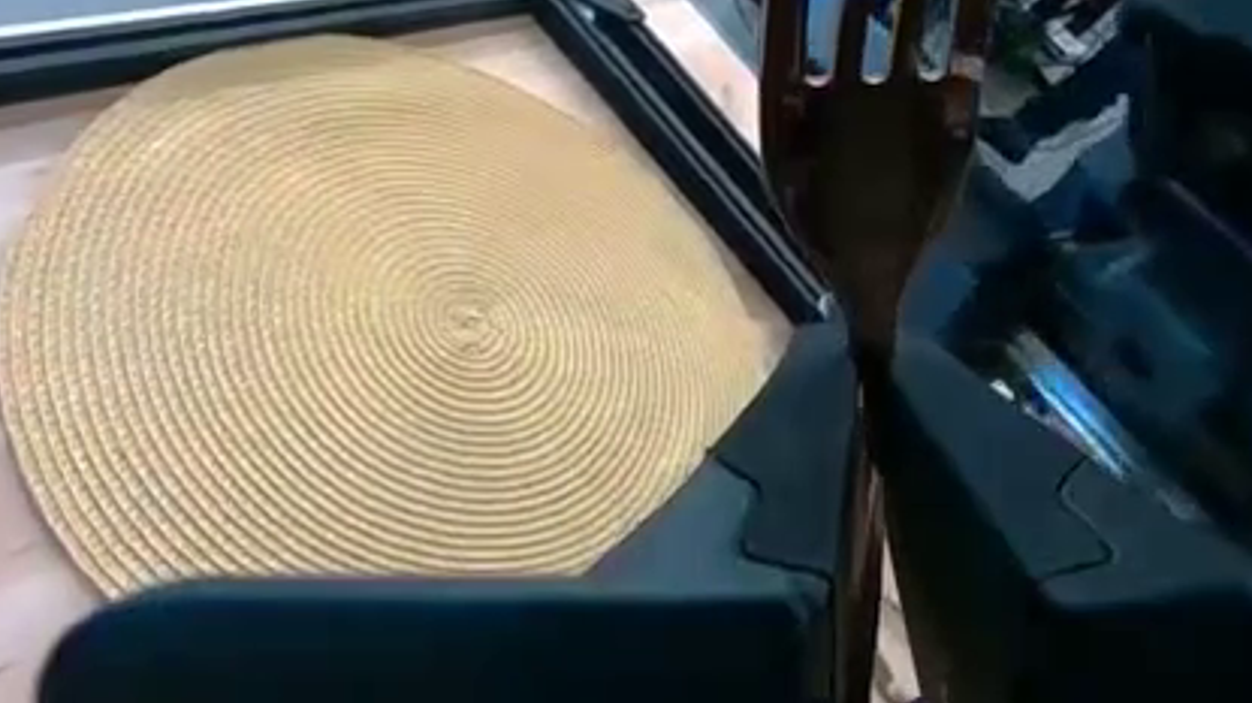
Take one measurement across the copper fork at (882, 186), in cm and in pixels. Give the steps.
Actual size ≈ 2.0 cm
Edges: (765, 165), (955, 200)
Size in pixels = sqrt((955 - 765)^2 + (200 - 165)^2) = 193 px
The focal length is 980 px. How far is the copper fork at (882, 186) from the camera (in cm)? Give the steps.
Distance = focal length * actual size / size in pixels = 980 * 2.0 / 193 = 10.2 cm
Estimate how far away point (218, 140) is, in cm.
46.0
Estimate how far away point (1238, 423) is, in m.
0.154
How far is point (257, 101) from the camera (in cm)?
48.9
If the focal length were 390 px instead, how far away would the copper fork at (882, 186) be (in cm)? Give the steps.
Distance = focal length * actual size / size in pixels = 390 * 2.0 / 193 = 4.0 cm
